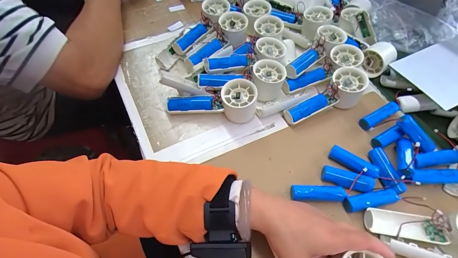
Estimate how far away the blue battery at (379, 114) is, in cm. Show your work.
Endpoints: (360, 127), (398, 105)
Real size ~ 7.8 cm
Apparent size = sqrt((398 - 360)**2 + (127 - 105)**2) = 44 px
Focal length ~ 250 px
Depth = focal length * real size / apparent size = 250 * 7.8 / 44 = 44.3 cm
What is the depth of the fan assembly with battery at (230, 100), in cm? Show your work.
Endpoints: (170, 99), (255, 112)
Real size ~ 14.4 cm
Apparent size = sqrt((255 - 170)**2 + (112 - 99)**2) = 86 px
Depth = focal length * real size / apparent size = 250 * 14.4 / 86 = 41.9 cm
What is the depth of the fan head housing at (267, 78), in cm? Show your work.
Endpoints: (268, 59), (268, 101)
Real size ~ 7.6 cm
Apparent size = 101 - 59 = 42 px
Depth = focal length * real size / apparent size = 250 * 7.6 / 42 = 45.2 cm
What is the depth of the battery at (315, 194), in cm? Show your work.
Endpoints: (290, 192), (347, 194)
Real size ~ 8.2 cm
Apparent size = sqrt((347 - 290)**2 + (194 - 192)**2) = 57 px
Depth = focal length * real size / apparent size = 250 * 8.2 / 57 = 36.0 cm
